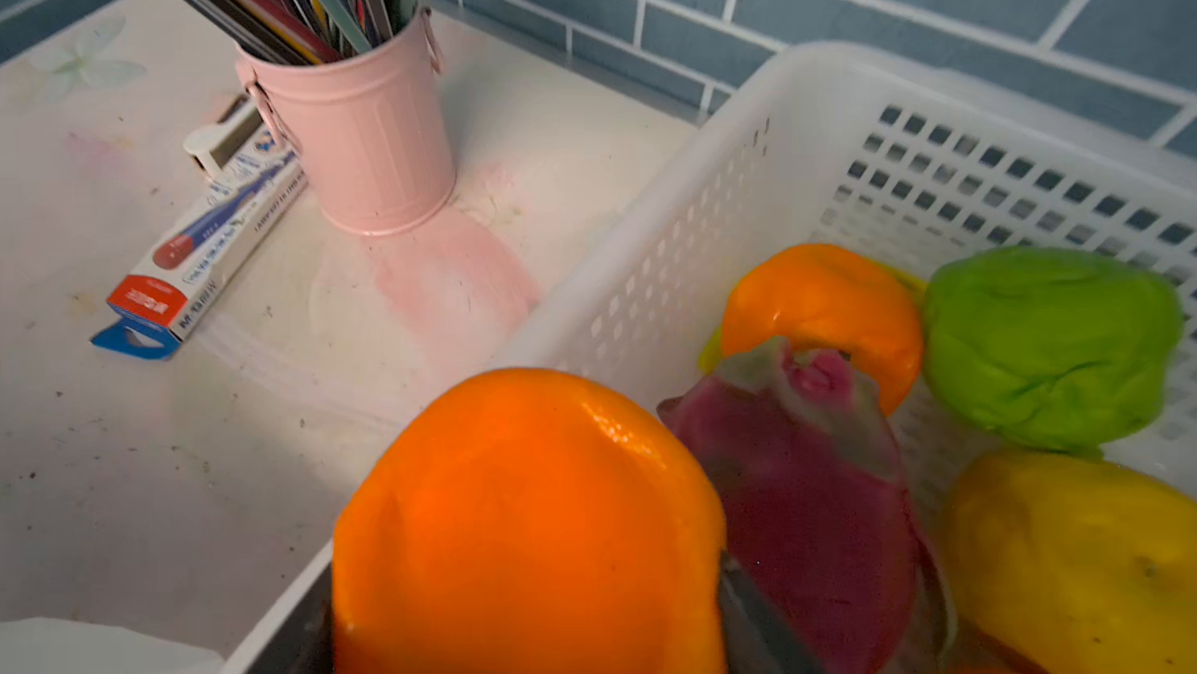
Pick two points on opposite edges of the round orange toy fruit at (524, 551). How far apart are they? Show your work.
Physical span ≈ 6.0 cm
Endpoints: (334, 551), (721, 551)
Span in pixels = 721 − 334 = 387 px
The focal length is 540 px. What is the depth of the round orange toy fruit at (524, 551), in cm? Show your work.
Distance = focal length × physical span / span in pixels = 540 × 6.0 / 387 = 8.4 cm
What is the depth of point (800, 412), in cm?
16.7
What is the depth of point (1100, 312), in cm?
17.5
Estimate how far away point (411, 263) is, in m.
0.326
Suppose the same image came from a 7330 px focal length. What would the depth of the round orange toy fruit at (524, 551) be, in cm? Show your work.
Distance = focal length × physical span / span in pixels = 7330 × 6.0 / 387 = 113.6 cm
